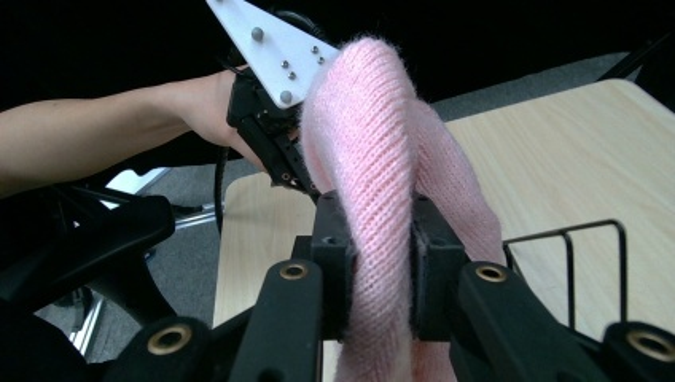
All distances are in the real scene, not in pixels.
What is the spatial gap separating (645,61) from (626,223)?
116.0 centimetres

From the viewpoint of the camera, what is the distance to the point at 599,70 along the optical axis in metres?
1.39

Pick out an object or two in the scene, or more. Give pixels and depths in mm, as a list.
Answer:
- rack (593, 231): 359 mm

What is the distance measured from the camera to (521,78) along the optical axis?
145.4 cm

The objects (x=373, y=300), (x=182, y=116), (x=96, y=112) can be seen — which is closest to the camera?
(x=373, y=300)

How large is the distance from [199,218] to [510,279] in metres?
1.45

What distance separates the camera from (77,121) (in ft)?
1.05

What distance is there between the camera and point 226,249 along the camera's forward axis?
45.0 centimetres

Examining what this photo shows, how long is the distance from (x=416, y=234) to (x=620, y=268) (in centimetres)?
36.2

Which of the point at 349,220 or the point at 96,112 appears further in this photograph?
the point at 96,112

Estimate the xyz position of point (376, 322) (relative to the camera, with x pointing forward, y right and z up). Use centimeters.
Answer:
(7.8, 0.9, -3.0)

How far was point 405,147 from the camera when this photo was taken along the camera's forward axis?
3.27 inches

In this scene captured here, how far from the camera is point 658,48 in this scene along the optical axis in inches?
43.97

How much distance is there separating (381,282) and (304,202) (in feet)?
1.30

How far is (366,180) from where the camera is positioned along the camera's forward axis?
0.272 ft

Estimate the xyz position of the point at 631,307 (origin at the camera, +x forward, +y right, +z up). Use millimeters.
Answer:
(309, 264, -105)

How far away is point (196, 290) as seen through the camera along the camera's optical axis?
3.947 ft

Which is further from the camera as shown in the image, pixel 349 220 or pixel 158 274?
pixel 158 274
